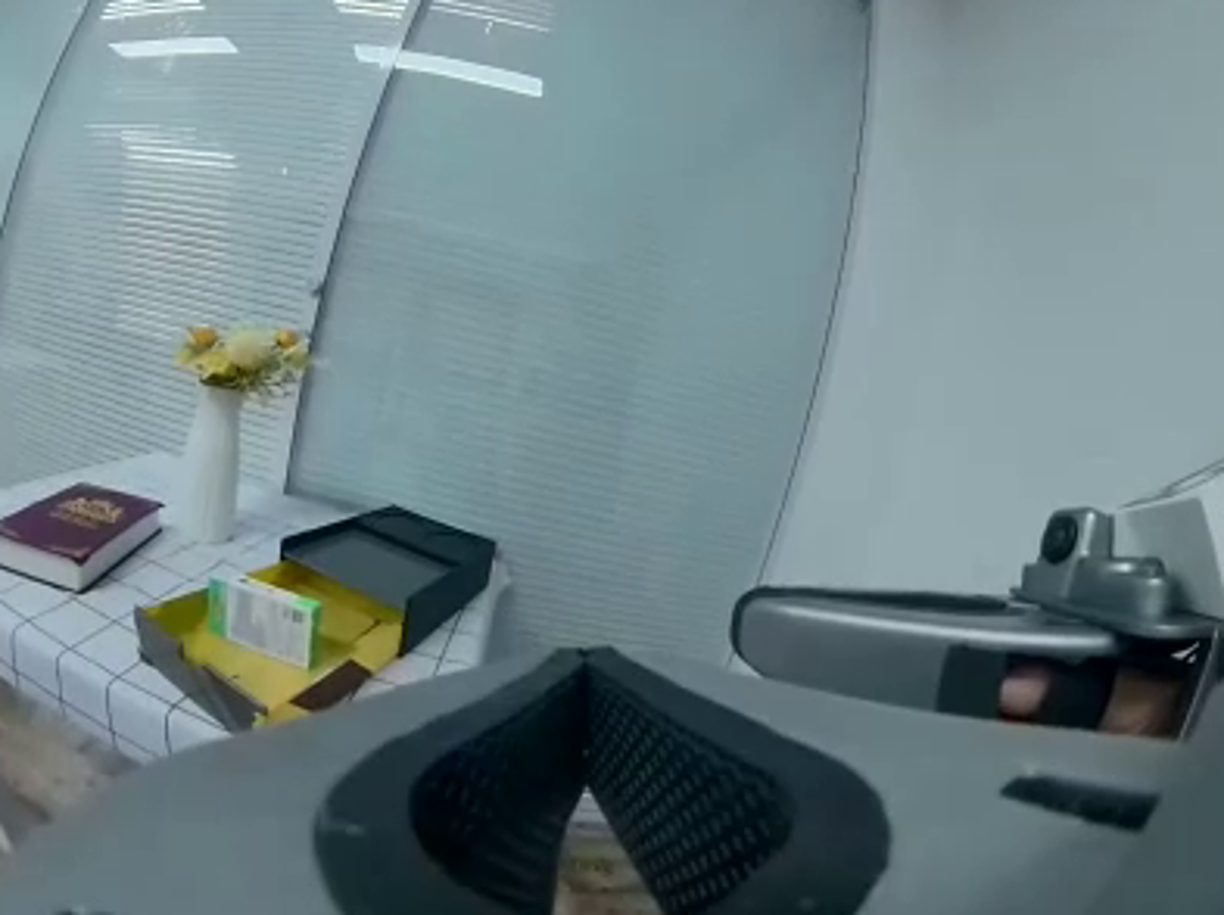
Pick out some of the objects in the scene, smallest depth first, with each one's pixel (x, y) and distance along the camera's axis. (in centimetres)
- green and white box: [269, 620], 41.4 cm
- yellow and black box: [381, 580], 56.3 cm
- white vase: [204, 508], 58.6 cm
- yellow flower bouquet: [250, 362], 58.9 cm

